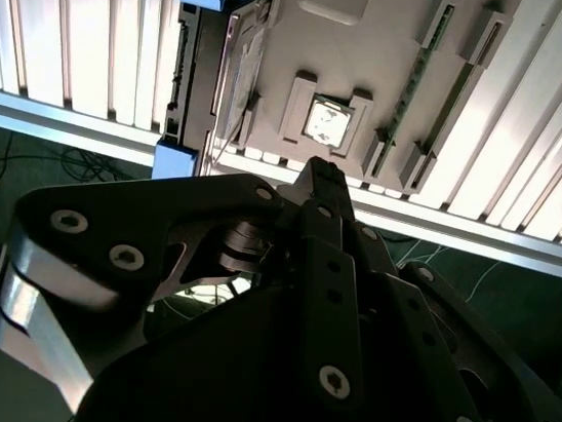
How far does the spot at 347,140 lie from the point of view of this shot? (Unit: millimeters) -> Around 339mm.
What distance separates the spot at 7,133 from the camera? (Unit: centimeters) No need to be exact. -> About 135cm.
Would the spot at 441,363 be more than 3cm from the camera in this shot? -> Yes.
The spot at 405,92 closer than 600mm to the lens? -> Yes.
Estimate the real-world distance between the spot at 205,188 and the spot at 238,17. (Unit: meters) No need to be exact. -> The distance is about 0.11m.
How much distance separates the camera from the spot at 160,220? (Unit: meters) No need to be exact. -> It's roughly 0.09m from the lens.
